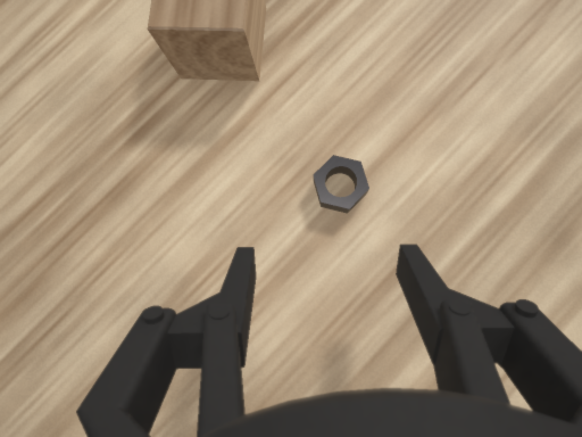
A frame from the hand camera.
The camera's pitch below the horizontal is 80 degrees.
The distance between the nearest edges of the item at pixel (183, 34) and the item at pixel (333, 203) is 0.048 m.
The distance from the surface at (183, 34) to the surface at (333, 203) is 0.082 m.
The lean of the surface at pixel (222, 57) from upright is 0 degrees.
